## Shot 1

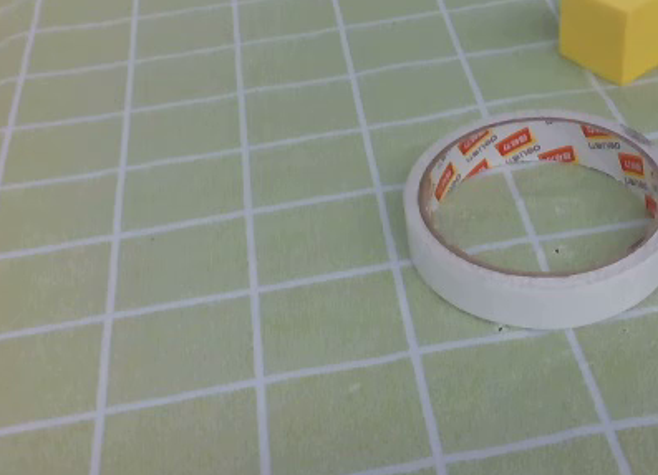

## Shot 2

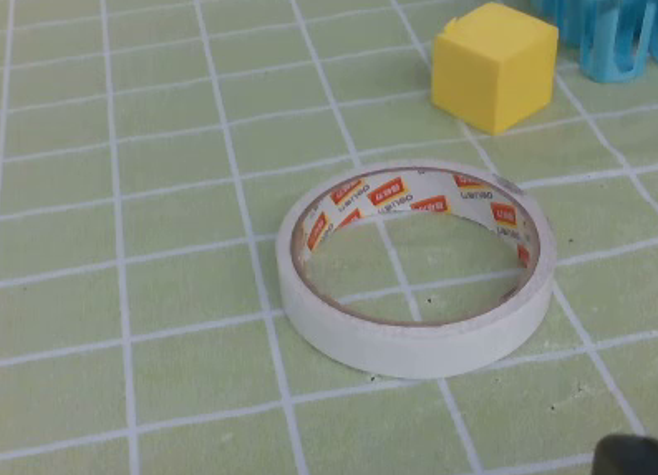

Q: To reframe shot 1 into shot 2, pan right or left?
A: Right
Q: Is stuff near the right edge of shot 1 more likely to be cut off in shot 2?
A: No
